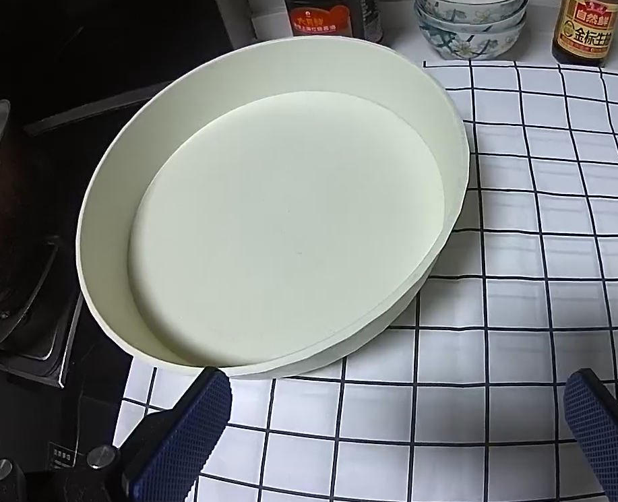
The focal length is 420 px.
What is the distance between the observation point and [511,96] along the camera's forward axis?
33.8cm

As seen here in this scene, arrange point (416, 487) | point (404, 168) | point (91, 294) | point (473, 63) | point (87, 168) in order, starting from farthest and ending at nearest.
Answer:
point (87, 168), point (473, 63), point (404, 168), point (91, 294), point (416, 487)

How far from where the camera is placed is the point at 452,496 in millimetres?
205

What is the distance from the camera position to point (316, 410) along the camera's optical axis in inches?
10.03

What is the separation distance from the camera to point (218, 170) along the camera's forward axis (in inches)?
13.83

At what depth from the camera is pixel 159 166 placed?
37.1cm

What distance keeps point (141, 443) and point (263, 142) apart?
0.307 meters

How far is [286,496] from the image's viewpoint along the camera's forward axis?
0.753ft

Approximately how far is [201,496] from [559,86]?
46.3 cm

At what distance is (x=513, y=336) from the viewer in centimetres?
24.6

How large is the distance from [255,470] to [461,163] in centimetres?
23.3

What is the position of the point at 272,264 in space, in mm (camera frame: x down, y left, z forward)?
(9, 26, 292)

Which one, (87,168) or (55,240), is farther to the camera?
(87,168)

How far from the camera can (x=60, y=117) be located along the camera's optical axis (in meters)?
0.546

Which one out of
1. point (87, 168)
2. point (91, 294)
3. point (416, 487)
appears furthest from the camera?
point (87, 168)

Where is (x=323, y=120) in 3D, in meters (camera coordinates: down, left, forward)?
(-0.113, -0.010, 0.350)

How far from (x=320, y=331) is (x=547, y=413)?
15.5 cm

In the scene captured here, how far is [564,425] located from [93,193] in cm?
38.2

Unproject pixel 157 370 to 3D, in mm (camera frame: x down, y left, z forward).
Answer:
(86, 116, 286)

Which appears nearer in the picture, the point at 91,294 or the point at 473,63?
the point at 91,294

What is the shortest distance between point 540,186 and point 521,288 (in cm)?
9.6

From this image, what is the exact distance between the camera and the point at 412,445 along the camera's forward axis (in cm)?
22.9

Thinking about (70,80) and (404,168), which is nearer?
(404,168)
